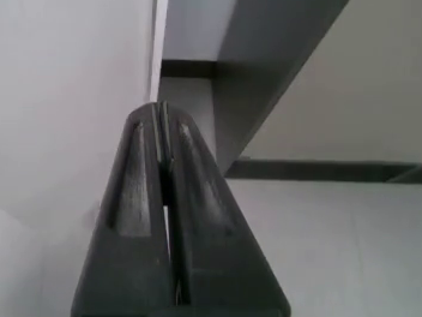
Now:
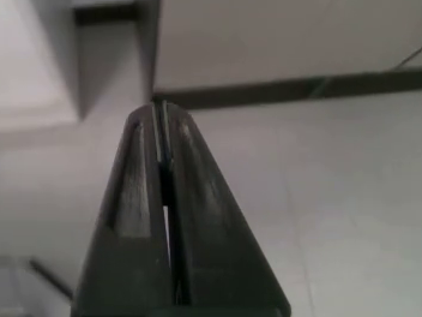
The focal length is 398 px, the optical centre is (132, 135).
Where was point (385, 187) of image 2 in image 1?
out of view
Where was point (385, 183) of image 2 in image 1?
out of view
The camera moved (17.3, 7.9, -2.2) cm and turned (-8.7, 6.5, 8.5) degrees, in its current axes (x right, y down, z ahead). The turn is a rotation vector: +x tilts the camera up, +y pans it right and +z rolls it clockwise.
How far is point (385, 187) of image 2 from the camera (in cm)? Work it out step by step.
In image 1: out of view, so can't triangulate
Depth ≈ 95.9 cm
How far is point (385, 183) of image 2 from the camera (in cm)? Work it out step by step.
In image 1: out of view, so can't triangulate
Depth ≈ 96.0 cm
